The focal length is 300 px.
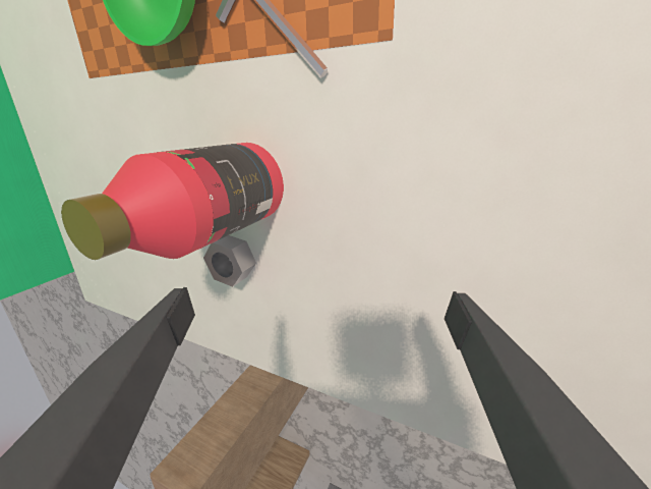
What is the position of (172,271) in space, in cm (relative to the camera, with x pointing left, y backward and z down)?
(17.1, -34.0, 3.0)

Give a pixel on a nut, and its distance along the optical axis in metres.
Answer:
[223,264], 0.287 metres

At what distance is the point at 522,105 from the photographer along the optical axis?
159mm

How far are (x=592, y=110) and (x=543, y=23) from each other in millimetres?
48

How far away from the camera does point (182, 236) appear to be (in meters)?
0.166

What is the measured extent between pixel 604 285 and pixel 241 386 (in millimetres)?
1398

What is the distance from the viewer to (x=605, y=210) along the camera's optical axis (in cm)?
15.9

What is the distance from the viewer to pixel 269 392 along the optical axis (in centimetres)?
129.4

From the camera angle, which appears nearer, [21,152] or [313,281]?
[313,281]

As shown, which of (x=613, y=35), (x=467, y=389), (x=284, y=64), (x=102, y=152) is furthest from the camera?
(x=102, y=152)

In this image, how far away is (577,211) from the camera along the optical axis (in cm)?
16.5

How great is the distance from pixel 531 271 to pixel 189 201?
0.664 ft

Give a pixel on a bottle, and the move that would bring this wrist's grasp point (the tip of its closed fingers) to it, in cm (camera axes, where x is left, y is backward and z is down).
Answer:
(176, 201), offset (7.5, -3.6, -4.6)

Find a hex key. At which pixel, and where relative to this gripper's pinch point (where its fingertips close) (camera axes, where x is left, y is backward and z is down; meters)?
(283,29), offset (0.024, -0.068, -0.158)

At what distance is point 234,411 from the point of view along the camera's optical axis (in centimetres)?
121.4

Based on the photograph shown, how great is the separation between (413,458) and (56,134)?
1.892m

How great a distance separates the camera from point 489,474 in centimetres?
139.4

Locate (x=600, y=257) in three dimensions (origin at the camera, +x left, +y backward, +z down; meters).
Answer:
(-0.152, -0.168, 0.007)

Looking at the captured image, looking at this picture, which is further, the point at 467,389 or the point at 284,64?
the point at 467,389

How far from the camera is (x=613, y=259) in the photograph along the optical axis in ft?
0.543
